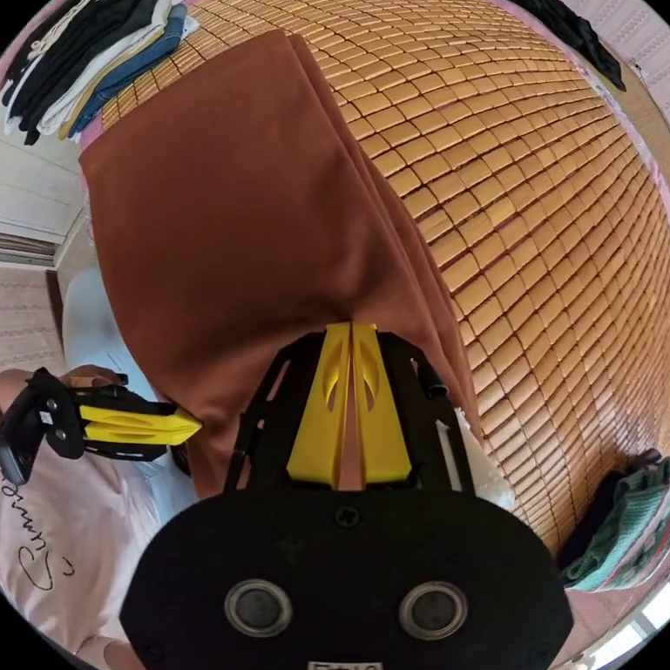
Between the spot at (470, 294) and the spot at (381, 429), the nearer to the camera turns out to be the spot at (381, 429).
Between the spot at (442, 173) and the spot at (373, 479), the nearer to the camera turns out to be the spot at (373, 479).
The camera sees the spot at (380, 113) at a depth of 21.0 cm.
